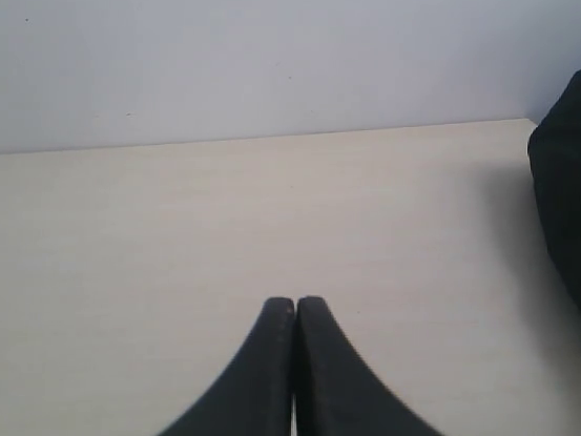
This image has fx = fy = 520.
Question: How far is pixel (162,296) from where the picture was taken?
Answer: 43.4 centimeters

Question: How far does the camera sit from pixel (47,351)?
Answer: 38.6 centimeters

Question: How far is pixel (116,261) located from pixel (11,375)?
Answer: 13.3 centimeters

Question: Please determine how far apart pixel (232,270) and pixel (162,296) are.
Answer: 6.4 centimeters

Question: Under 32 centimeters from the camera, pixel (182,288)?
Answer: No

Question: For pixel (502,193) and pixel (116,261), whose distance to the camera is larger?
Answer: Pixel (502,193)

